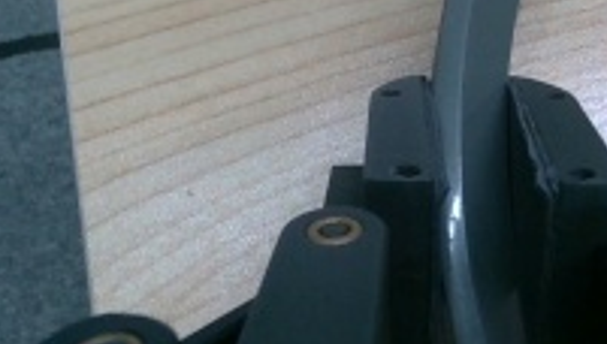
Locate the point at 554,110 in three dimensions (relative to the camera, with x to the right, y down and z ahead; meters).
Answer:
(0.034, -0.008, 0.084)

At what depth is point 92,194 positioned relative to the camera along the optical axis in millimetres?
118

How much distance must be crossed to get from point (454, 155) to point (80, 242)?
0.75 m

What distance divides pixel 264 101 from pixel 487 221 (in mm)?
50

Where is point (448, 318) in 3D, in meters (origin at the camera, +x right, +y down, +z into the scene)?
(0.018, 0.018, 0.081)

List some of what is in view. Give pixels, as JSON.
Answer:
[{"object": "grey ring", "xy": [475, 64]}]

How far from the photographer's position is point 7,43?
34.18 inches

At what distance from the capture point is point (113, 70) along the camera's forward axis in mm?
124

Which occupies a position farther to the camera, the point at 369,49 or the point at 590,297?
the point at 369,49

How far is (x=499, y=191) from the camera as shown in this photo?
0.09 meters

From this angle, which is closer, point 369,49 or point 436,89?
point 436,89

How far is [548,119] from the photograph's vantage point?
8.3cm

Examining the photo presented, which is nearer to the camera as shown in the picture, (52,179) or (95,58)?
(95,58)

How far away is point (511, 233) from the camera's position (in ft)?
0.28

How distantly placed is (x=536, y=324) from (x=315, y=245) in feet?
0.10

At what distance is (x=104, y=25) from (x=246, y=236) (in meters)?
0.05

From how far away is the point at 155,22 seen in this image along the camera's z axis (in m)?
0.13

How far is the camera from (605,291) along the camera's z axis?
7.4cm
